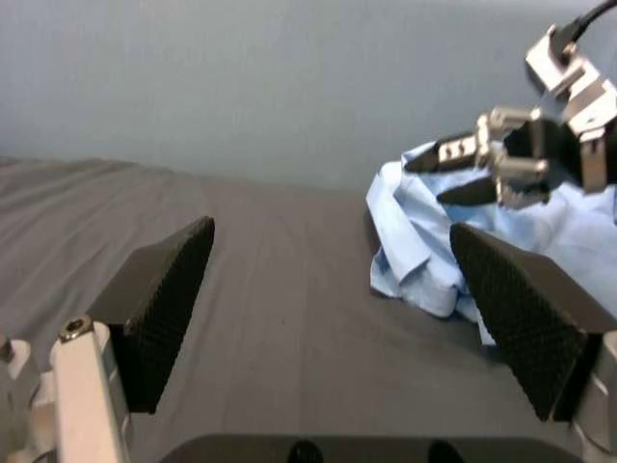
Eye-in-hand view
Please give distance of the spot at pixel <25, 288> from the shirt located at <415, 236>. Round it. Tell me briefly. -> ~46 cm
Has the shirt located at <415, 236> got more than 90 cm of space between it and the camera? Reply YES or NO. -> NO
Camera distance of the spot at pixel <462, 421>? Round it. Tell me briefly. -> Looks like 29 cm.
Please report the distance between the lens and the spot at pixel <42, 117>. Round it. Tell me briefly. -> Depth: 71 cm.
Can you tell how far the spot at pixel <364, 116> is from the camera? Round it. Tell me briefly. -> Roughly 72 cm from the viewpoint.
